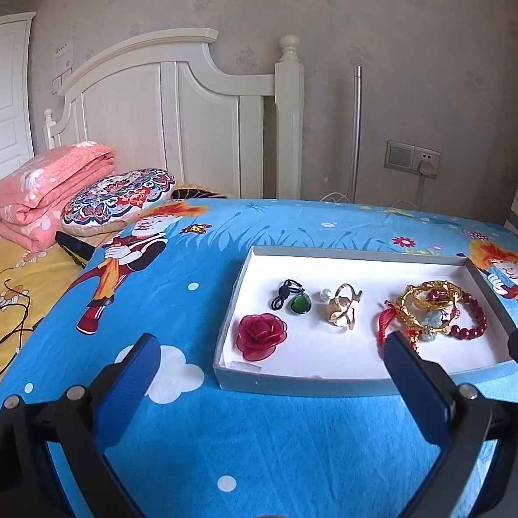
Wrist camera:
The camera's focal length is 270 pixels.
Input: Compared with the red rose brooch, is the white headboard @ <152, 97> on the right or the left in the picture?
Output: left
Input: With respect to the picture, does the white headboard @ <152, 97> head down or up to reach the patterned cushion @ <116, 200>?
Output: down
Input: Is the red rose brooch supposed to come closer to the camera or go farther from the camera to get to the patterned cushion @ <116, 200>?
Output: farther
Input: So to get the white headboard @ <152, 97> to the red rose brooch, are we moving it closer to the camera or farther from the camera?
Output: closer
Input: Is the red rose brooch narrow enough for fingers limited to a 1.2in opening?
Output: nope
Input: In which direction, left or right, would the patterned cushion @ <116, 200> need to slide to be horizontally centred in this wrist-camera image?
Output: right
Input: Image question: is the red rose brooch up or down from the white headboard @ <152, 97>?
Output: down
